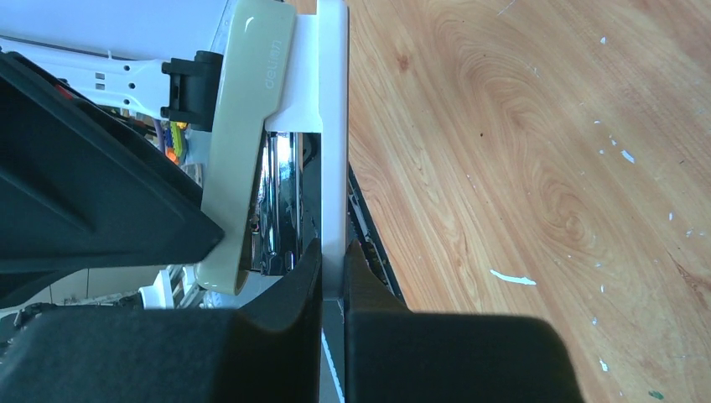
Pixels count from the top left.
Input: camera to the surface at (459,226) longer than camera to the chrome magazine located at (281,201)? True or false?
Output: True.
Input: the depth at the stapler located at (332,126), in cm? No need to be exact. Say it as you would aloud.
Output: Twelve centimetres.
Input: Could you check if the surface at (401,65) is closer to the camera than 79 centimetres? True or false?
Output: True.
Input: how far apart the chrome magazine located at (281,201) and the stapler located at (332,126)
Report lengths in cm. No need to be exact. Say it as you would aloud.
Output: Three centimetres.
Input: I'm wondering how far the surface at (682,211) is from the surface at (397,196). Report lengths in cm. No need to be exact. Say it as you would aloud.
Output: Twenty centimetres.
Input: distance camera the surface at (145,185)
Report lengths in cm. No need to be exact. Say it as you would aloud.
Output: Eleven centimetres.
